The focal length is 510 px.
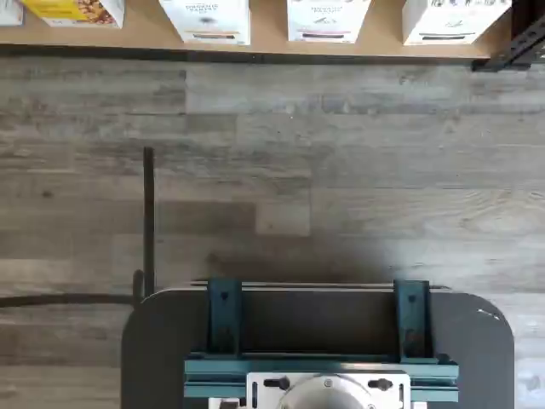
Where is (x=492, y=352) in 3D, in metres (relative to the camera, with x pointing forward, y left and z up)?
(0.657, -0.271, -0.176)

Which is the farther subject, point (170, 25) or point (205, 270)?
point (205, 270)

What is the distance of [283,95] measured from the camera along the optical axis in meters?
0.994

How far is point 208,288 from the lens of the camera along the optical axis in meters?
0.650

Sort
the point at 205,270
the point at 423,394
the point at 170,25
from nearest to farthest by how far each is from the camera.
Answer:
the point at 423,394 → the point at 170,25 → the point at 205,270

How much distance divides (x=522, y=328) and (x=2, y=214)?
1.022 meters

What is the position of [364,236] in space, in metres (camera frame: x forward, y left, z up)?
(0.986, -0.162, -0.043)

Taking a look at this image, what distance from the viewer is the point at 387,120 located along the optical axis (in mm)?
988

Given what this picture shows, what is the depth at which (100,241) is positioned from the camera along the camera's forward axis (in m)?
1.000

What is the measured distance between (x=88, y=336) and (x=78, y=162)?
33.7 cm

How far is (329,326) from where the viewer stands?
661mm

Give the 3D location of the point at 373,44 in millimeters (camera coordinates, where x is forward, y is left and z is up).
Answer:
(919, -167, 301)

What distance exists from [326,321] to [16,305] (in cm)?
66.8

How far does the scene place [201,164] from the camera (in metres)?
0.996

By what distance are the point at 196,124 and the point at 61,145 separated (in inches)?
10.40

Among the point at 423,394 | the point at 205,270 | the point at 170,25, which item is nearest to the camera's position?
the point at 423,394

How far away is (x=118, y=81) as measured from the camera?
1.003 meters

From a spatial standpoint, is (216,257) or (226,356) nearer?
(226,356)

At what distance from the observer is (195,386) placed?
1.980 feet

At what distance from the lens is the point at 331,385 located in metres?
0.552

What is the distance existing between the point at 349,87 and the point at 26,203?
66.4 cm

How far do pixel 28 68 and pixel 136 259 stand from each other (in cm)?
42.7
